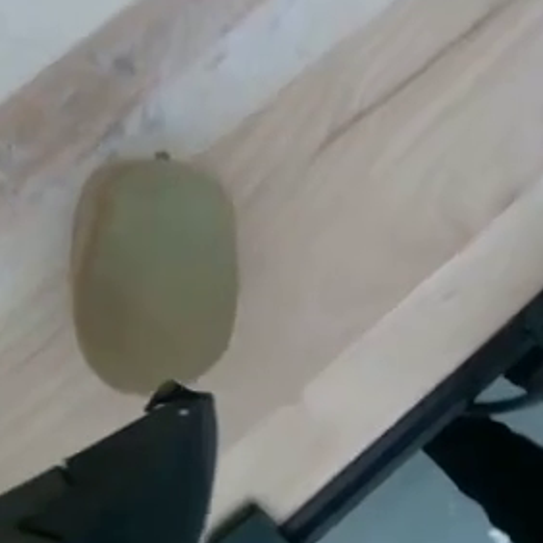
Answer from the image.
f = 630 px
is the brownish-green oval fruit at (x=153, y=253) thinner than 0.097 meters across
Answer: yep
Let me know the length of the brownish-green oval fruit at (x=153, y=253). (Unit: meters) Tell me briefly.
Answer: close to 0.063 meters
